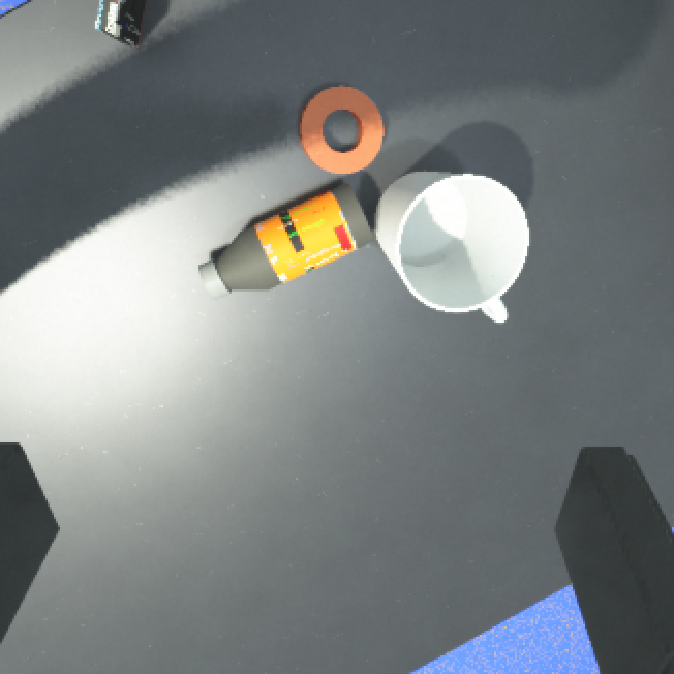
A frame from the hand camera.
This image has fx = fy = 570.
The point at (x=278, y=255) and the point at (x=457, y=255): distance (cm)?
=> 16.0
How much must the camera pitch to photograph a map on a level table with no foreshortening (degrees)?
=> 21
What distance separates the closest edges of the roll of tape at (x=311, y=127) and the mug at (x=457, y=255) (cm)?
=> 2.7
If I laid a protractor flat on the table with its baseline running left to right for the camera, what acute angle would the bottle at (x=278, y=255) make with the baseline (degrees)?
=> 24
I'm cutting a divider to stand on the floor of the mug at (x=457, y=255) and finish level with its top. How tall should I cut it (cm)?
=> 10.8
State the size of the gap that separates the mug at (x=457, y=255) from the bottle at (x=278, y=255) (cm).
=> 0.6
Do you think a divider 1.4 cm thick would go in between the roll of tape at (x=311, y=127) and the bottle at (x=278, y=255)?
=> no
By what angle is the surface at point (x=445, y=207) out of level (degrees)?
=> 0
